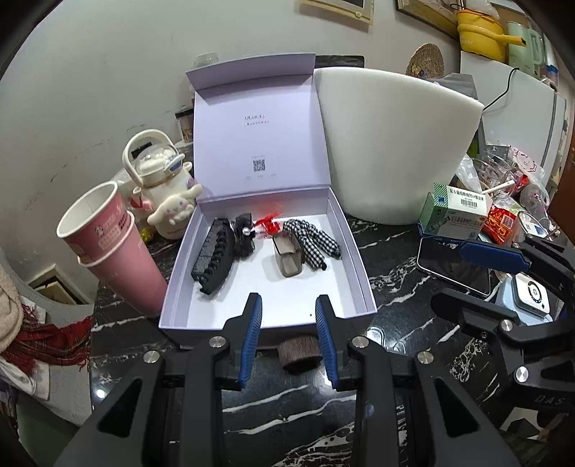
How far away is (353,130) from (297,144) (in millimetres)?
94

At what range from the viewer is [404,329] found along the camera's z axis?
226 millimetres

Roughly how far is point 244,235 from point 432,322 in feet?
0.933

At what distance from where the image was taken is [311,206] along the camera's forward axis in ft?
1.199

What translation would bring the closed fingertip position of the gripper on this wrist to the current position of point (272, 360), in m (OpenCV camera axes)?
(-0.015, 0.094, 0.087)

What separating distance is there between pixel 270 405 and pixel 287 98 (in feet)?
1.450

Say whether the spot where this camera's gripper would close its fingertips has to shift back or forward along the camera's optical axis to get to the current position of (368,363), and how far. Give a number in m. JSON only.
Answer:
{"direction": "back", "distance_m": 0.065}

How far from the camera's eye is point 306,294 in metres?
0.273

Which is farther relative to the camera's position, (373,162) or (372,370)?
(373,162)

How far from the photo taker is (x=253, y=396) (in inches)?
7.44

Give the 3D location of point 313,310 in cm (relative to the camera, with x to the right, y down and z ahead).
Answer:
(3.2, 8.2, 25.6)

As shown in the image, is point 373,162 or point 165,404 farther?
point 373,162

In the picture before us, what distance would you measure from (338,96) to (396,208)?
0.204 m

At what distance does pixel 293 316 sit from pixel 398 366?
194 millimetres

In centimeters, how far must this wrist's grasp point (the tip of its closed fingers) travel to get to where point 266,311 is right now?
14.1

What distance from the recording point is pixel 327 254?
1.036 feet

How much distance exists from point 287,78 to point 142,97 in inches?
14.05

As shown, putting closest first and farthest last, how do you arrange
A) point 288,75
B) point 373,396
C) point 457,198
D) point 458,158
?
point 373,396 < point 458,158 < point 457,198 < point 288,75

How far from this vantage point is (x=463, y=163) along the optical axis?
0.931ft

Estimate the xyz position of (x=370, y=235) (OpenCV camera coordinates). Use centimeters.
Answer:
(13.7, -1.2, 34.1)

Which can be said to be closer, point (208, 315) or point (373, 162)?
point (208, 315)

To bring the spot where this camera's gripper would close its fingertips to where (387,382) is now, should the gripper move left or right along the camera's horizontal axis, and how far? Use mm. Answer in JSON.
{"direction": "right", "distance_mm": 32}

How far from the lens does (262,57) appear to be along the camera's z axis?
0.266 m

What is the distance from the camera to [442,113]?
200mm

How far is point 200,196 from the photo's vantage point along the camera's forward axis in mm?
341

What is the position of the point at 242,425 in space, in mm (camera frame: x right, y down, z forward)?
(-45, 186, 165)

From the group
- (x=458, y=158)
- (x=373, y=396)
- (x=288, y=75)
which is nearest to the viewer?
(x=373, y=396)
